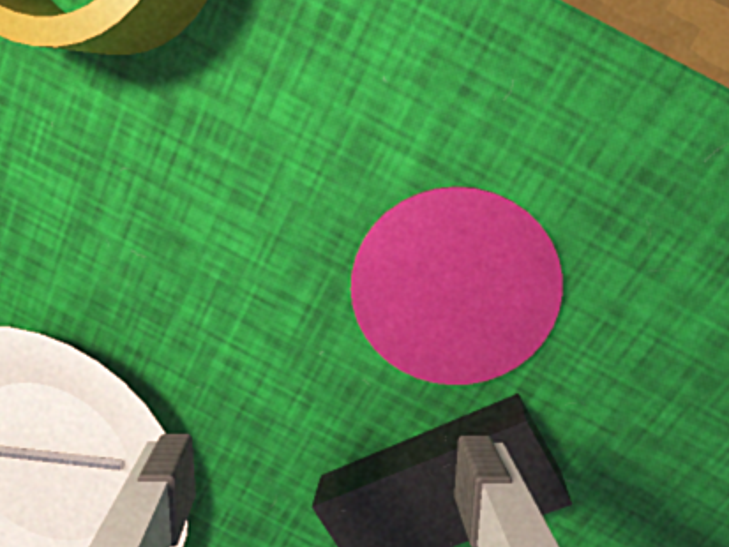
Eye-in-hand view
Between the plate at (6, 500) and the block at (417, 489), the one that comes first in depth is the block.
The distance between the lens and the coaster at (456, 284) is 24.9 cm.
A straight line from the plate at (6, 500) to the coaster at (456, 284) would be 26.7 cm long.
The surface at (334, 242) is at a depth of 25.3 cm.
From the viewpoint of this photo, the surface at (210, 336) is 27.3 cm away.
